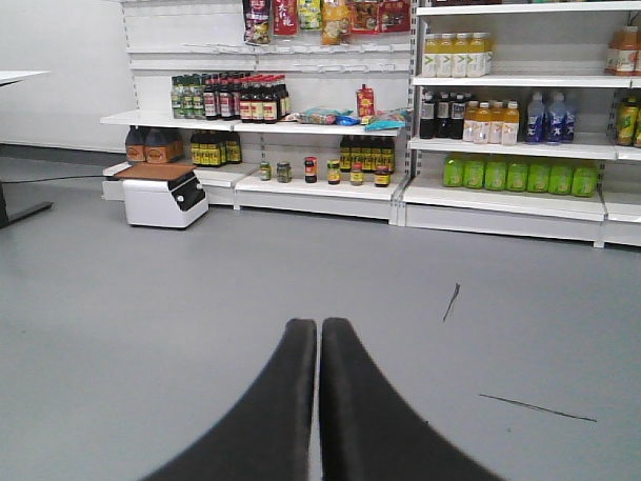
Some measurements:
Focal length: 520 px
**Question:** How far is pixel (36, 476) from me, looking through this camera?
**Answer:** Somewhere near 1.270 m.

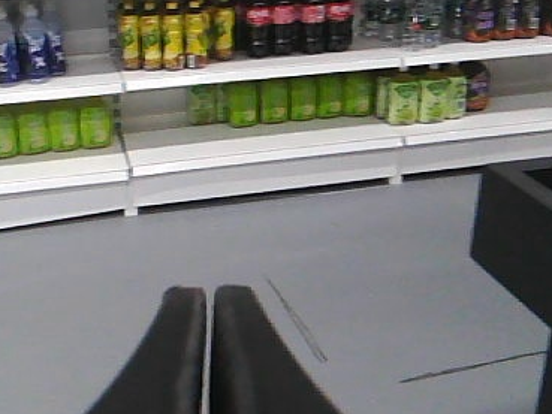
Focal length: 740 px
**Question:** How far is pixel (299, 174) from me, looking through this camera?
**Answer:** Somewhere near 2.422 m.

